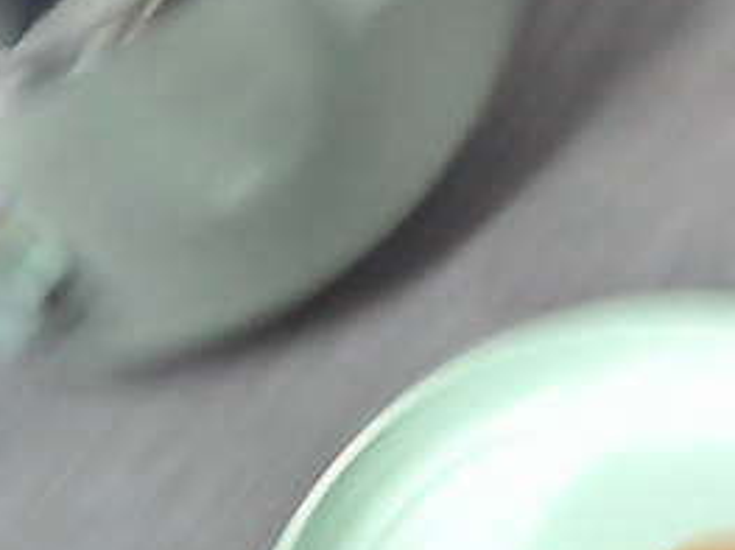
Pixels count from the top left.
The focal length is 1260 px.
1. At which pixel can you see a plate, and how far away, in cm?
x=515, y=481, 32.0 centimetres
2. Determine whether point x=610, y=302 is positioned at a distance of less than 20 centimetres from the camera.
No.
